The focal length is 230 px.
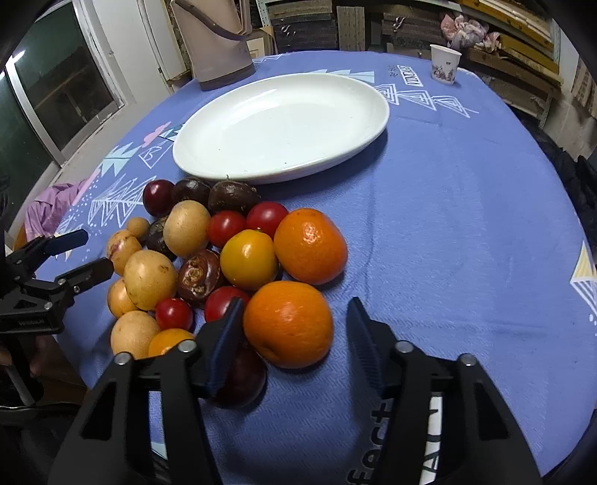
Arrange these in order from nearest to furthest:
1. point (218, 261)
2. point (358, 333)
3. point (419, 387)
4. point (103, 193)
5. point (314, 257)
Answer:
point (419, 387) < point (358, 333) < point (314, 257) < point (218, 261) < point (103, 193)

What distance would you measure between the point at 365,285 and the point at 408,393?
0.305ft

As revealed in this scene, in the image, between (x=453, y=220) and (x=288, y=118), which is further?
(x=288, y=118)

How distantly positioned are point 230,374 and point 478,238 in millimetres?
196

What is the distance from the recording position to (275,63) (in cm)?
48.3

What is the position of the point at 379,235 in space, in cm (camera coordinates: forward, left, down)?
(16.0, -6.2, -0.8)

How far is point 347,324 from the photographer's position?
4.84 inches

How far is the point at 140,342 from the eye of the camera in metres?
0.117

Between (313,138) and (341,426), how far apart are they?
0.835ft

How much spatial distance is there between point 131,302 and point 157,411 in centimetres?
8.6

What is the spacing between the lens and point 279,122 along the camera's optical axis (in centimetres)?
26.2

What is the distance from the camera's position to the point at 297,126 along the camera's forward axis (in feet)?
0.819

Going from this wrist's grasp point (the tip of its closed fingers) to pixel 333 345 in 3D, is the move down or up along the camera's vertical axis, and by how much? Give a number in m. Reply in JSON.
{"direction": "down", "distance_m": 0.022}

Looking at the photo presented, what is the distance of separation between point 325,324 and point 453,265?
10.6 cm

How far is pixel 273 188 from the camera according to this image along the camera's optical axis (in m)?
0.204

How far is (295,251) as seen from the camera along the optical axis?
0.421 feet

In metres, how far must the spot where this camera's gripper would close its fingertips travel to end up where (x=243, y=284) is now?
0.036

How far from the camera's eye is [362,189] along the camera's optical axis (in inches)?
7.34

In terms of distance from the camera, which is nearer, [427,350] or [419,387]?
[419,387]

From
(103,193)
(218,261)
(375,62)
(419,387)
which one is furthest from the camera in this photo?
(375,62)

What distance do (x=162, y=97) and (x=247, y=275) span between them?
1696 mm

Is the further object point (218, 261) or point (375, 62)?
point (375, 62)

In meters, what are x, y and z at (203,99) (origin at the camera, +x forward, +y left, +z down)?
(0.418, 0.211, -0.338)

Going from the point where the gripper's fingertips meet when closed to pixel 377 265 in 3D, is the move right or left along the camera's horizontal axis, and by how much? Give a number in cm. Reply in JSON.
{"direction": "right", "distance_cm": 5.4}

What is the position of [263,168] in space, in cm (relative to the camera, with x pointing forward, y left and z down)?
(21.3, 3.1, -7.6)

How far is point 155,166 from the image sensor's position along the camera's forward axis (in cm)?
28.5

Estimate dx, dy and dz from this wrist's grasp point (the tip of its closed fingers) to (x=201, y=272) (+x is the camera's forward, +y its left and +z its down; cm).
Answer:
(1.5, 6.4, -1.9)
